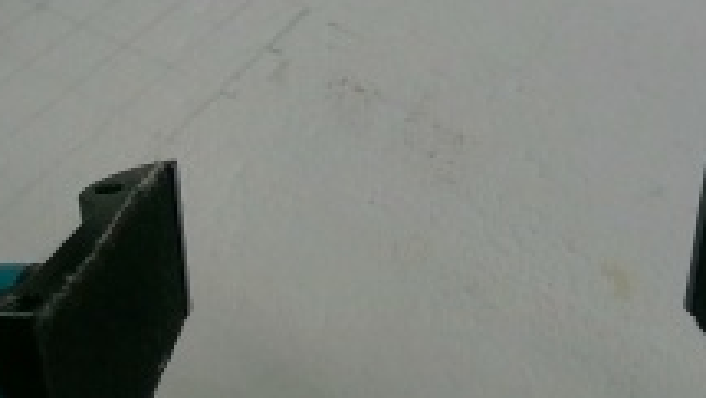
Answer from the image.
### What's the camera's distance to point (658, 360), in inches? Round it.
7 in or so.

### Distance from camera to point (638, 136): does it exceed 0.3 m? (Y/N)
N.

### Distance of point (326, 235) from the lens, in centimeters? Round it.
Depth: 19 cm.

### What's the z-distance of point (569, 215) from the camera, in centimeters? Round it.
It's roughly 19 cm from the lens.

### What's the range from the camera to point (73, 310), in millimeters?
Approximately 70 mm.

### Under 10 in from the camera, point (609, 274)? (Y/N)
Y.

